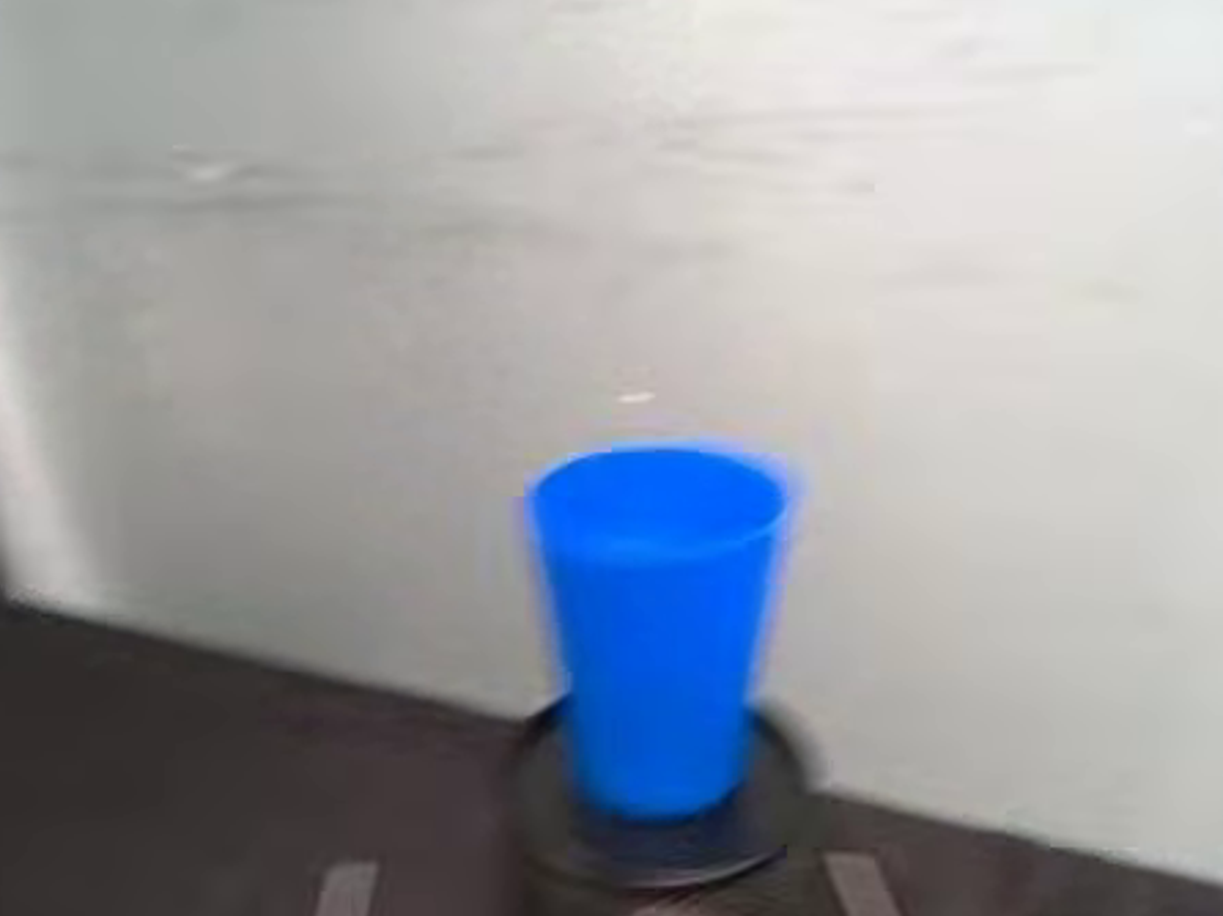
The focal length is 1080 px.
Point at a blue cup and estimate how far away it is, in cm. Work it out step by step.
Location: (708, 505)
Edges: (659, 448), (659, 818)
Span in pixels = 818 - 448 = 370 px
Real span ≈ 9.6 cm
Depth = focal length * real span / span in pixels = 1080 * 9.6 / 370 = 28.0 cm
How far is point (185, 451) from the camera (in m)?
0.89
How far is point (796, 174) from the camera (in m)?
0.60
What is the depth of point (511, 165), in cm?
66.5
